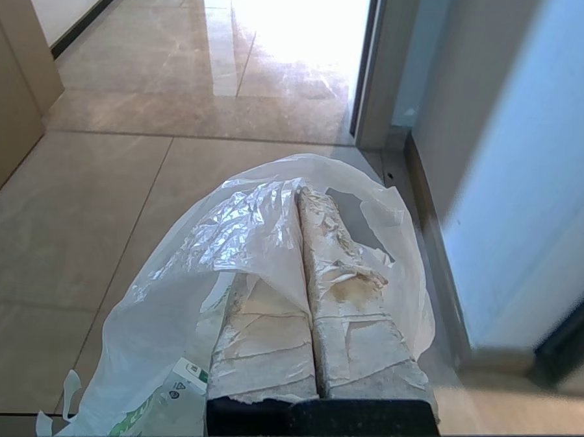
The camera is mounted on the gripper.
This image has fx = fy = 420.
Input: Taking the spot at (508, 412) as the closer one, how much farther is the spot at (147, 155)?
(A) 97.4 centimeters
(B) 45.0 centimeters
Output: (B) 45.0 centimeters
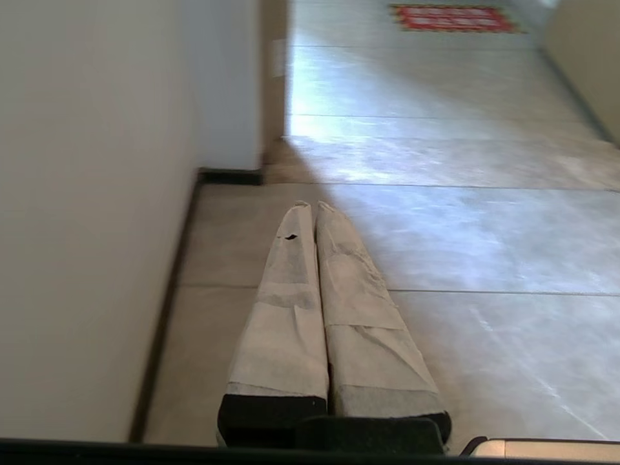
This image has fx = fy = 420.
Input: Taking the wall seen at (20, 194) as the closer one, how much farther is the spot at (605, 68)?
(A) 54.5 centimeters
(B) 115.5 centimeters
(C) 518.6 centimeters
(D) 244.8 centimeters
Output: (B) 115.5 centimeters
